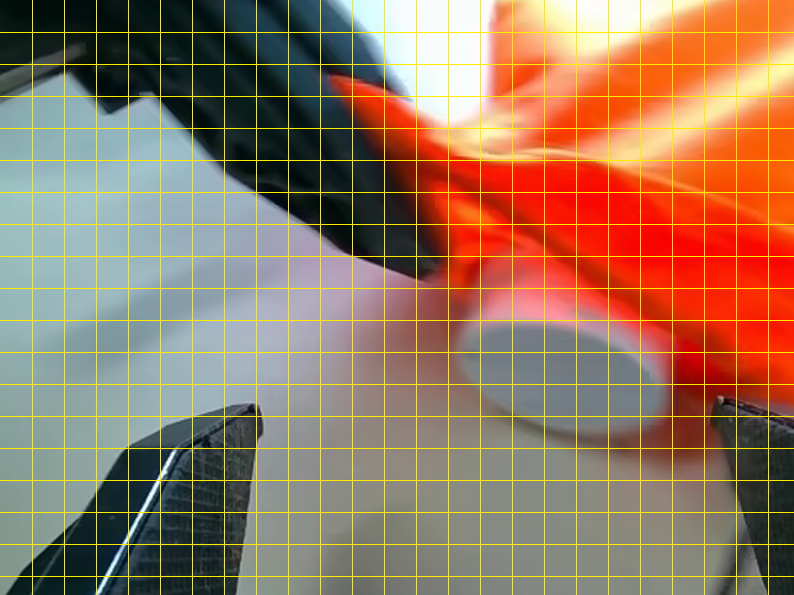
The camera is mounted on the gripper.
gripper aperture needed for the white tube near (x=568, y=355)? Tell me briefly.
About 1.6 inches, judging by the image.
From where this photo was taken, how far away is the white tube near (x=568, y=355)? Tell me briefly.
The camera is 4.5 inches from the white tube near (x=568, y=355).
